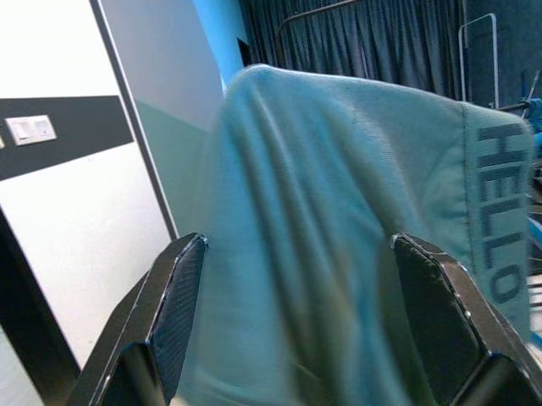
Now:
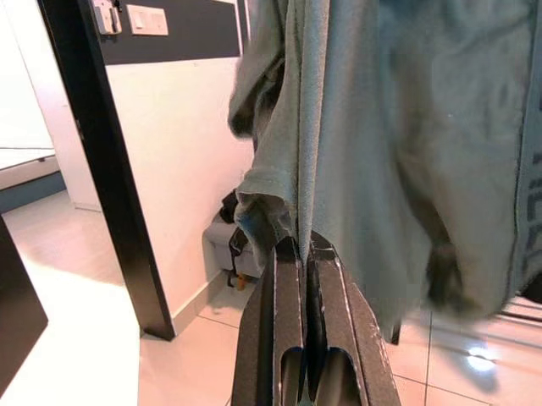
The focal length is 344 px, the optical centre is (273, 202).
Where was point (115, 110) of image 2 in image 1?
[9, 227]
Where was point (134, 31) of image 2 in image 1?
[18, 143]
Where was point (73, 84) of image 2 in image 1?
out of view
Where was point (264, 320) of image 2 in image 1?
on the gripper
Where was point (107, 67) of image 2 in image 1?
out of view
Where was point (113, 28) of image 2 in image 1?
out of view
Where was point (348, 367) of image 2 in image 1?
on the gripper
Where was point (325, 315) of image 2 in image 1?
on the gripper
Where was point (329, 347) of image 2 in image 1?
on the gripper
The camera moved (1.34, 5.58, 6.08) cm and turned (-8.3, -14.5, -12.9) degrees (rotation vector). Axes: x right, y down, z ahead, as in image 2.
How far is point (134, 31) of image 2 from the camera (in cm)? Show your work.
Match in image 1: (18, 143)
Lens distortion: small
With the camera's turn undone = (18, 143) rotated by (8.3, 14.5, 12.9) degrees = (148, 60)
Parallax in y = 60 - 31 = 29 px
Pixels from centre = 60 - 202 = -142 px
Depth = (focal length · move down - pixels from centre · move ahead) / parallax = (344 · 5.58 - (-142) · 6.08) / 29 = (1919.52 - (-863.36)) / 29 = 2782.88 / 29 = 96.0 cm
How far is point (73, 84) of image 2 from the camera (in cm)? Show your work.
Match in image 1: out of view, so can't triangulate
Depth ≈ 92.2 cm
